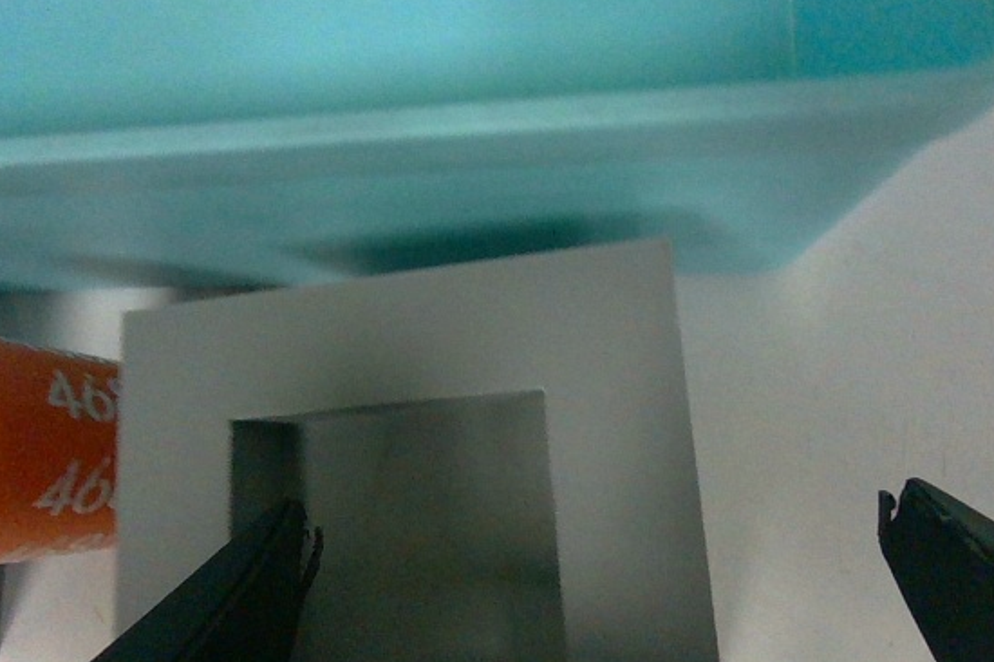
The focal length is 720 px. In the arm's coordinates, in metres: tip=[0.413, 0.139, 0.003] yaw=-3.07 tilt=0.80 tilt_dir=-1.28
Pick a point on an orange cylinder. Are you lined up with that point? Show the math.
Orange cylinder: at (24, 416)
Going straight down, the gripper lands at: (569, 505)
Offset right in the picture ≈ -0.101 m
Offset up in the picture ≈ 0.015 m
Picture right, in the arm's axes = (cos(yaw), sin(yaw)) = (cos(-3.07), sin(-3.07)) = (-0.997, -0.072)
Picture up, in the arm's axes = (-sin(yaw), cos(yaw)) = (0.072, -0.997)
Move = offset right * picture right + offset up * picture up = -0.101 * (-0.997, -0.072) + 0.015 * (0.072, -0.997) = (0.102, -0.008) m
Goal = tip + move = (0.413, 0.139) + (0.102, -0.008) = (0.515, 0.131) m
Length of the move = sqrt(0.102^2 + (-0.008)^2) = 0.102 m
Lined up (within 0.02 m)? 0.102 >= 0.02, so no
